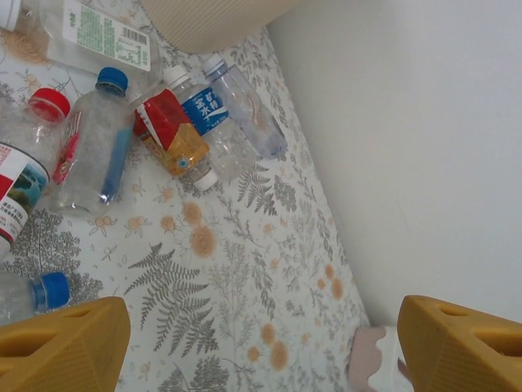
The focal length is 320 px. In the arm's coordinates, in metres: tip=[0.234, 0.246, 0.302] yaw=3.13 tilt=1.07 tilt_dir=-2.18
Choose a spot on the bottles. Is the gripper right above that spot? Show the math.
Bottles: at (175, 136)
Spot straight below the gripper: (32, 312)
Error right in the picture ≈ 0.090 m
Error up in the picture ≈ 0.191 m
Picture right, in the arm's axes = (cos(yaw), sin(yaw)) = (cos(3.13), sin(3.13)) = (-1.000, 0.012)
Picture up, in the arm's axes = (-sin(yaw), cos(yaw)) = (-0.012, -1.000)
Move = error right * picture right + error up * picture up = 0.090 * (-1.000, 0.012) + 0.191 * (-0.012, -1.000) = (-0.092, -0.190) m
New position = tip + move = (0.234, 0.246) + (-0.092, -0.190) = (0.142, 0.056) m
Distance to move = sqrt((-0.092)^2 + (-0.190)^2) = 0.211 m
Lined up (within 0.02 m)? 0.211 >= 0.02, so no
